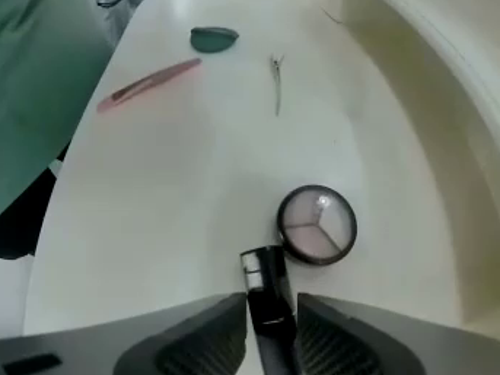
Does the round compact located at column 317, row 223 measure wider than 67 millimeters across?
No
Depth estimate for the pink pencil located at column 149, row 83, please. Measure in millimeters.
186 millimeters.
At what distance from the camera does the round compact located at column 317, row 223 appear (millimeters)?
Close to 131 millimeters.
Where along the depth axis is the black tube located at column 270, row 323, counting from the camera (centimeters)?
10.3 centimeters or so.
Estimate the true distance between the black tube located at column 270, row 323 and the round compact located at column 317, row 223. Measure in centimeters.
Straight line: 6.2 centimeters.
